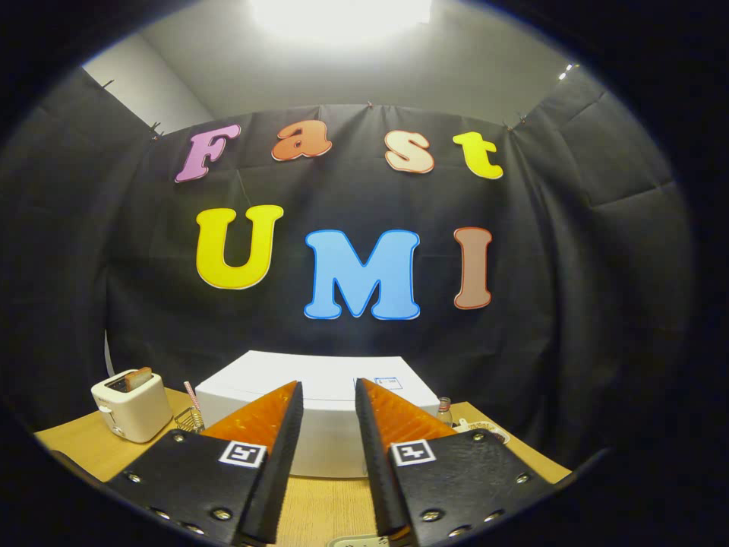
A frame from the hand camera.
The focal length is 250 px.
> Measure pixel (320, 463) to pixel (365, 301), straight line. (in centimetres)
Straight line: 48.8 cm.
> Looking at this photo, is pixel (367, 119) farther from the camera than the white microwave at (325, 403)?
yes
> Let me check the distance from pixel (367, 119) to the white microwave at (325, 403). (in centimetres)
It's about 104.9 cm.
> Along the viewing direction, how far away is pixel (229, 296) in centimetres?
The depth is 66.0 cm.
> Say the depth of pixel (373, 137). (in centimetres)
Somewhere near 79.2 cm.
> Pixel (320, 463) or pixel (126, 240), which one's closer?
Closer: pixel (320, 463)
